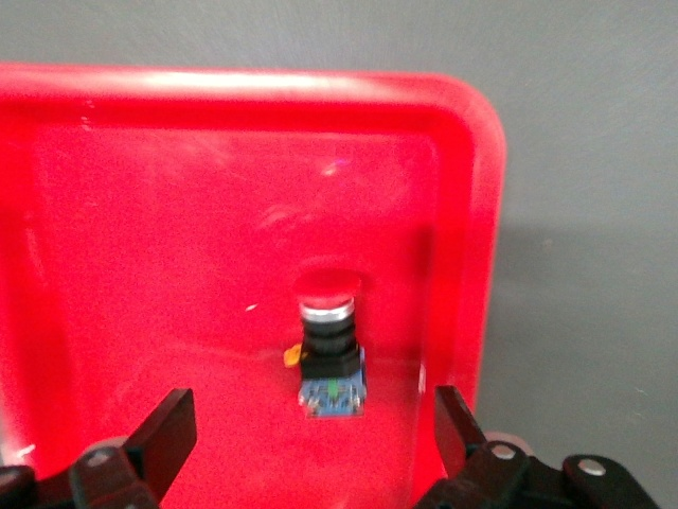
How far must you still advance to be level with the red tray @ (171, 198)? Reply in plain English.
The fingertips would draw level with the red tray @ (171, 198) after a forward move of 6.9 cm.
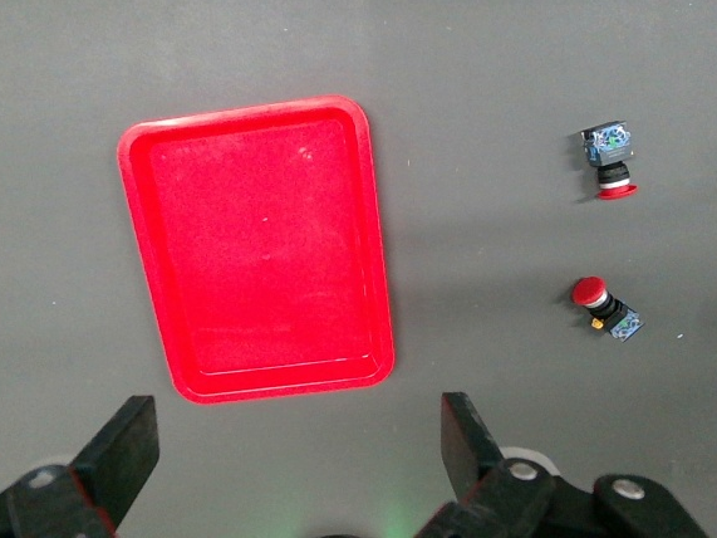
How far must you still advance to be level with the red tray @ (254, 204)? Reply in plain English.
The fingertips would draw level with the red tray @ (254, 204) after a forward move of 39.1 cm.
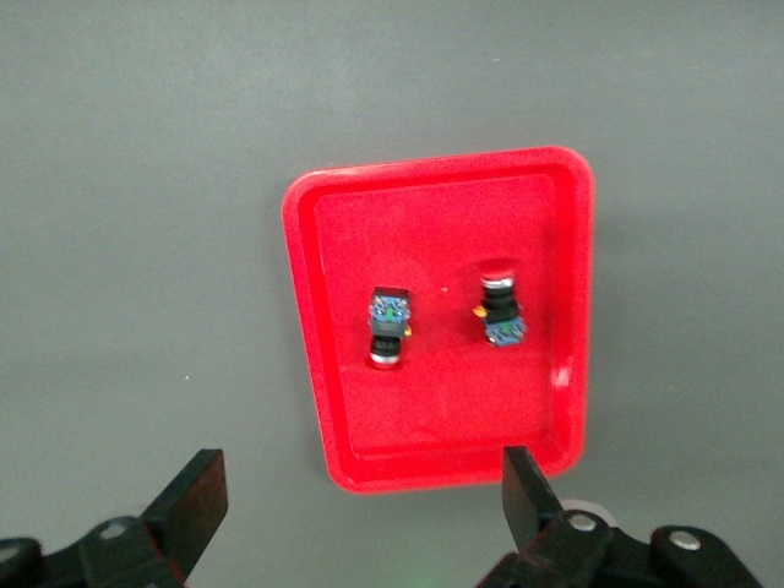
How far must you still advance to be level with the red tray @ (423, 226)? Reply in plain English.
The fingertips would draw level with the red tray @ (423, 226) after a forward move of 28.3 cm.
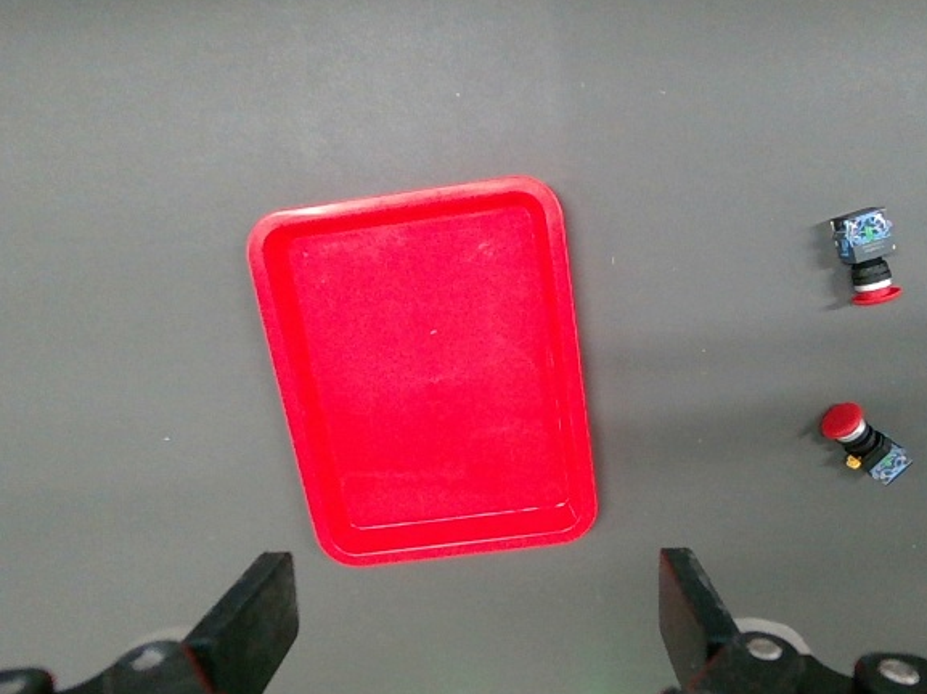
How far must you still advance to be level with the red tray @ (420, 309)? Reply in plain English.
The fingertips would draw level with the red tray @ (420, 309) after a forward move of 39.9 cm.
